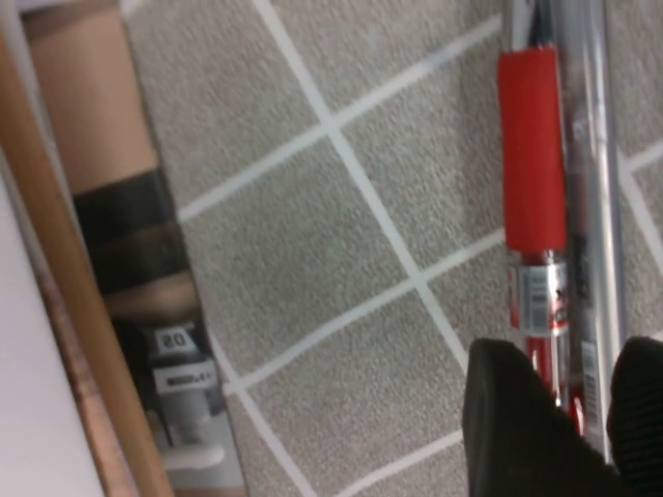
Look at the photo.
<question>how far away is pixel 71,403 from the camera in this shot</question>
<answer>12.6 cm</answer>
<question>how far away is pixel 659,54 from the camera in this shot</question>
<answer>12.5 cm</answer>
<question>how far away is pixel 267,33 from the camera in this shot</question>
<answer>12.5 cm</answer>
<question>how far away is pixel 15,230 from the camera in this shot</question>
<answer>11.8 cm</answer>
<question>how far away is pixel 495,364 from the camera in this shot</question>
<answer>9.4 cm</answer>
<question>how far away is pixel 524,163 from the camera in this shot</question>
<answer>12.2 cm</answer>
